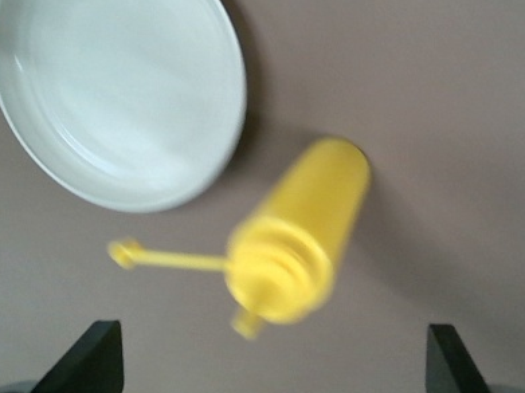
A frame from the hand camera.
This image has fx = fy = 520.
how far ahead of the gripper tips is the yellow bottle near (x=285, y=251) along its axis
6.2 centimetres
